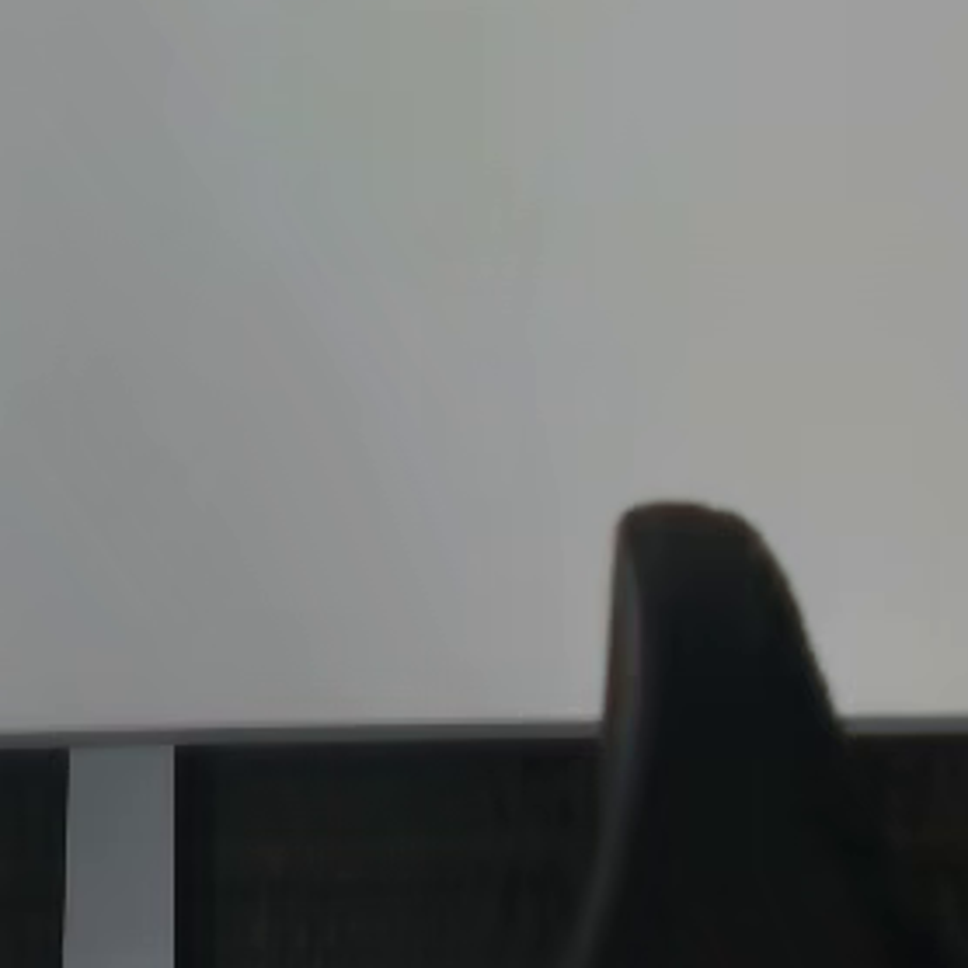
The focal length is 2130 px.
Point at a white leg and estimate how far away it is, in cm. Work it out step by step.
Position in the image: (116, 788)
Edge pixels: (67, 863), (172, 863)
Size in the image = 172 - 67 = 105 px
Physical size ≈ 6.1 cm
Depth = focal length · physical size / size in the image = 2130 · 6.1 / 105 = 123.7 cm
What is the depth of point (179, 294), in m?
0.514
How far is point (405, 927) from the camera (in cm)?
122.8
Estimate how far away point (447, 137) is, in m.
0.526
